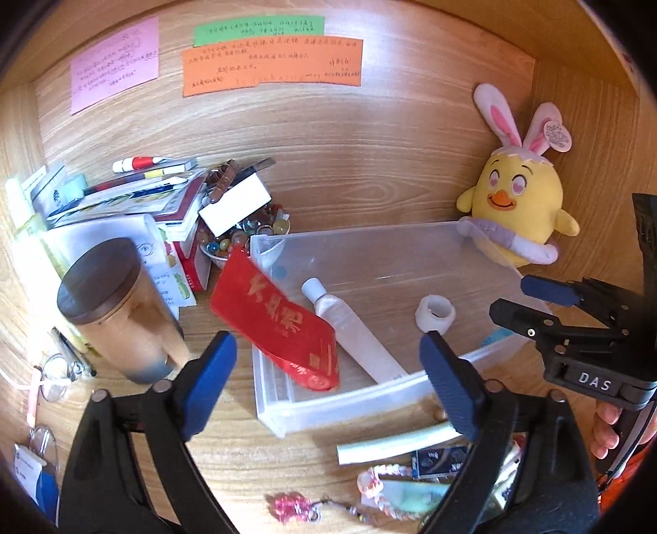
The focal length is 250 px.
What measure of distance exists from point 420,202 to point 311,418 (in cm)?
34.4

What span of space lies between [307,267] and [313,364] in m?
0.121

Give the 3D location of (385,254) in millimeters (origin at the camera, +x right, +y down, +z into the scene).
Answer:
(64, -13, 275)

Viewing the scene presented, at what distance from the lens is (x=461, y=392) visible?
0.218 ft

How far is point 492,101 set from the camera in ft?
0.807

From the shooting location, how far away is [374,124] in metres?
0.281

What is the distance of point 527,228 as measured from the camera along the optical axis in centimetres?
24.9

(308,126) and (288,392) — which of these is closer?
(288,392)

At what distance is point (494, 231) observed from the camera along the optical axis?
0.270m

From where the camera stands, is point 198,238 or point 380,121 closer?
point 198,238

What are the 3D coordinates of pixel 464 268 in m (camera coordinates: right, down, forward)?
(0.177, 0.005, 0.295)

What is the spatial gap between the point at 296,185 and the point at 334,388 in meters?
0.246

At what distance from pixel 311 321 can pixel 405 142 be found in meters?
0.266

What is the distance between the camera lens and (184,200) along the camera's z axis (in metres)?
0.209

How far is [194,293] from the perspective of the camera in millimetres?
270

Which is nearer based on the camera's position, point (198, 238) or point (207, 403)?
point (207, 403)

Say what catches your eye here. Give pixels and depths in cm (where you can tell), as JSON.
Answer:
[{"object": "dark wood lid", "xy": [100, 281]}, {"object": "wooden desk", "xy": [370, 185], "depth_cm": 33.9}, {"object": "pink charm", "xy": [294, 507]}]

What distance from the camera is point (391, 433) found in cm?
16.6
